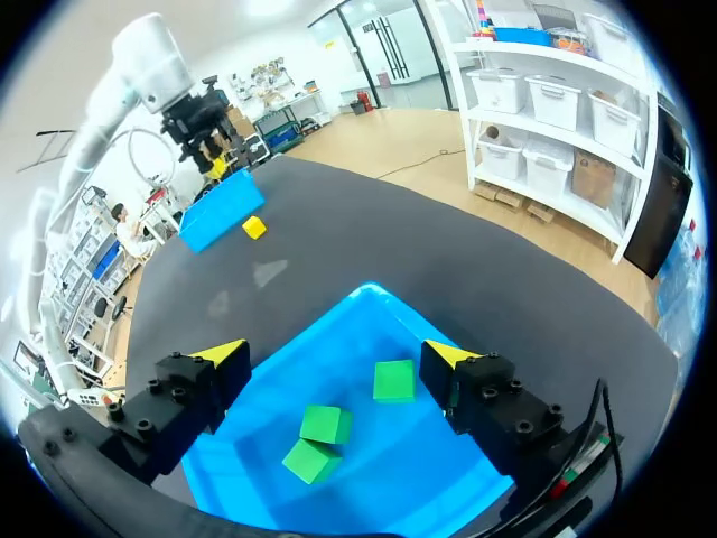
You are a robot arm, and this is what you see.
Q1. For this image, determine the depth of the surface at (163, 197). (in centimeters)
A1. Approximately 221.8 centimeters.

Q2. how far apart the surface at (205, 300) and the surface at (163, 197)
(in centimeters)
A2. Just about 283.8 centimeters.

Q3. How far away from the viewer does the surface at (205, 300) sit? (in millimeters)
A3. Somewhere near 371 millimeters.

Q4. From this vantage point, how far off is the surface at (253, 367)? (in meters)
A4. Close to 0.245 meters.

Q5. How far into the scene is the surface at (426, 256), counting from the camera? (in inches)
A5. About 10.4 inches from the camera.

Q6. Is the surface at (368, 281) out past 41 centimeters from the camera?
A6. Nope.

